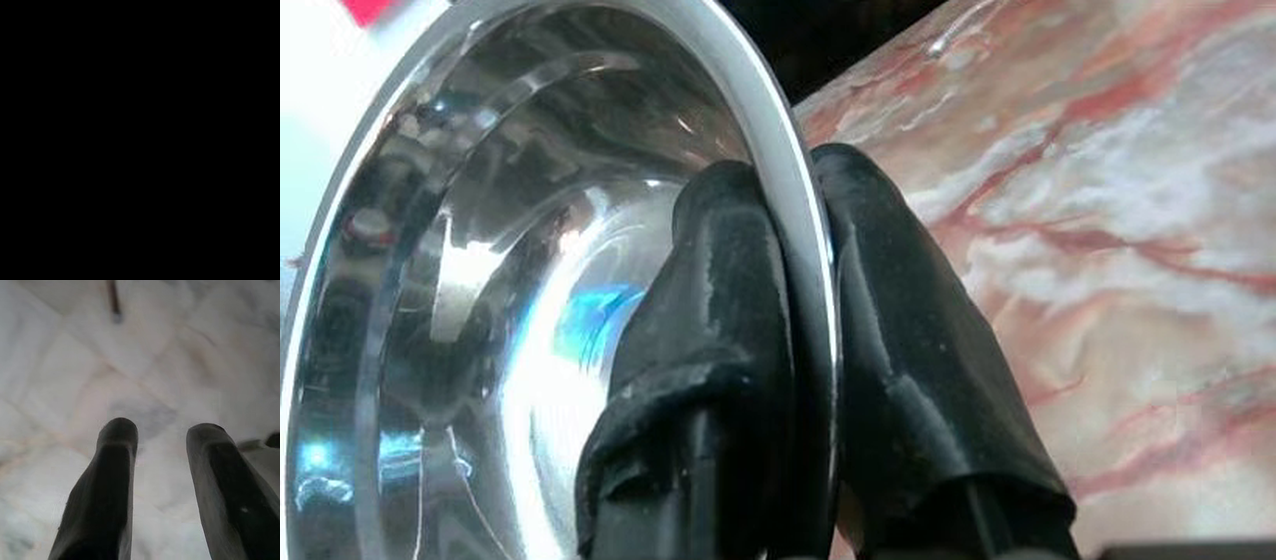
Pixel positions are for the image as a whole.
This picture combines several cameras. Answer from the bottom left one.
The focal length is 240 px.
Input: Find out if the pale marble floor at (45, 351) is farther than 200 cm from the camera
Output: Nope.
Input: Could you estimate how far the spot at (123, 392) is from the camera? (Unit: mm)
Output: Approx. 618 mm.
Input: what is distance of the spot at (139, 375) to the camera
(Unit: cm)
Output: Approx. 61.3 cm.
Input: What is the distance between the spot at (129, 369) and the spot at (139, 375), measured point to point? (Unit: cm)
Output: Approx. 3.0 cm.
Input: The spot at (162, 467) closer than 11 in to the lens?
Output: Nope.
